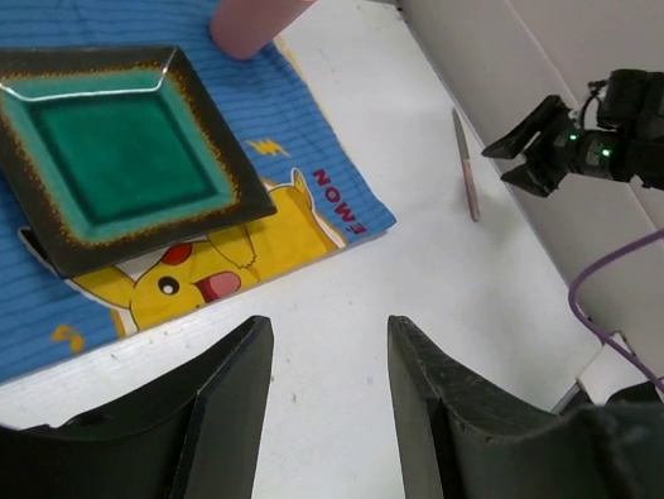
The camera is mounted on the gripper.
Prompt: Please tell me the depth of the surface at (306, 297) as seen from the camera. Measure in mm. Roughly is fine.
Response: 492 mm

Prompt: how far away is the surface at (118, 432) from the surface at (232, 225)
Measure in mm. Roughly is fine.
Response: 401 mm

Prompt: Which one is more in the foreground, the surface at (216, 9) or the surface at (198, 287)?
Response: The surface at (198, 287)

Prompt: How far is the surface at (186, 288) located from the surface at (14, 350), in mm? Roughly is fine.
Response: 131 mm

